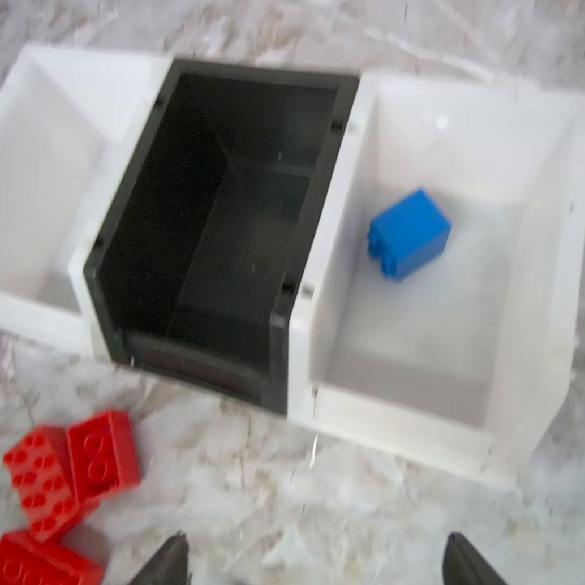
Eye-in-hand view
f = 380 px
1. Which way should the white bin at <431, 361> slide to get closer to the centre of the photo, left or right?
Left
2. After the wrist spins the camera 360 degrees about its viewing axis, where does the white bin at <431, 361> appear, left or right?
Right
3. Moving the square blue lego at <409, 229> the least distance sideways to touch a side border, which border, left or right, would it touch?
Right
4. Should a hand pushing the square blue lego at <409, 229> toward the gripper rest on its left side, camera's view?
No
